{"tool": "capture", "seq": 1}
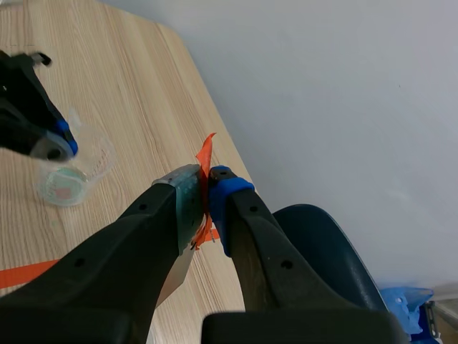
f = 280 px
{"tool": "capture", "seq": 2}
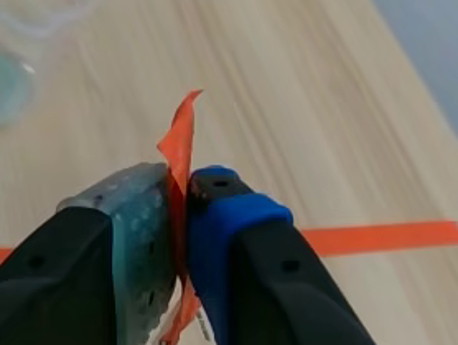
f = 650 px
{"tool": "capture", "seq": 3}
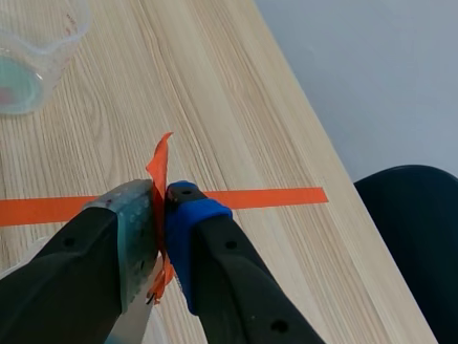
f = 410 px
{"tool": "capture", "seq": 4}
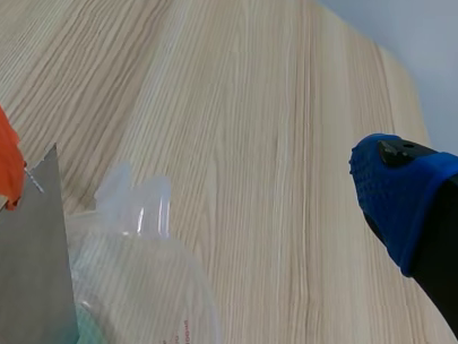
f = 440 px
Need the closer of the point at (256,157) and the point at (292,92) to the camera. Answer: point at (256,157)
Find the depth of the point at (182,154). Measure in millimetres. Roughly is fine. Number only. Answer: 351
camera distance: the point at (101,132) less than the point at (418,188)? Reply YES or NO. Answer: NO.
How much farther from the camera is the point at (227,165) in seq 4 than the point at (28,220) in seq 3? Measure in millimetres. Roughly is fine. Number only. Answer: 109
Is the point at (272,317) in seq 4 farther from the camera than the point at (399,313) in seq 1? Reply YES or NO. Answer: NO.
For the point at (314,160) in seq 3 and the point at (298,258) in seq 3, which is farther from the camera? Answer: point at (314,160) in seq 3
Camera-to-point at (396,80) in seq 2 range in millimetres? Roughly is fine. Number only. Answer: 556
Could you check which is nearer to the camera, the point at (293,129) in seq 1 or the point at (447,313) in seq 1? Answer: point at (293,129) in seq 1
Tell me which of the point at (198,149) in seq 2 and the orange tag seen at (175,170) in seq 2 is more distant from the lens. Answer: point at (198,149) in seq 2
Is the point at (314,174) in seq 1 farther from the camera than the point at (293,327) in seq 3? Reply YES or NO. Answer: YES.
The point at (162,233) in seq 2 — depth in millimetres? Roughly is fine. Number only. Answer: 123
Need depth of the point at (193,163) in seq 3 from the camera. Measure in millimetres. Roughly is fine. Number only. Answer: 383
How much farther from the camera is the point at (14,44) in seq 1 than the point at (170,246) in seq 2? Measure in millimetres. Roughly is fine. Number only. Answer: 361
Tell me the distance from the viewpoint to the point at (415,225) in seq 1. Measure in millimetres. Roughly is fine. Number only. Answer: 1343
